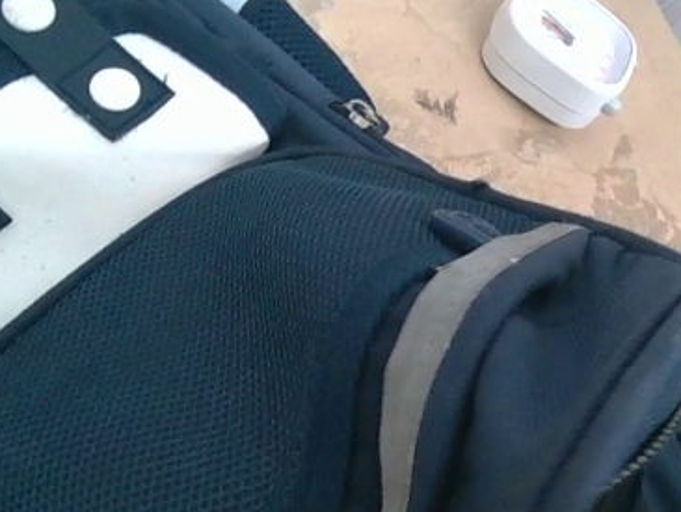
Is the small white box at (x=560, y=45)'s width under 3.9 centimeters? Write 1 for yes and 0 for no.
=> 0
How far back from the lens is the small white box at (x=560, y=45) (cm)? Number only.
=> 46.3
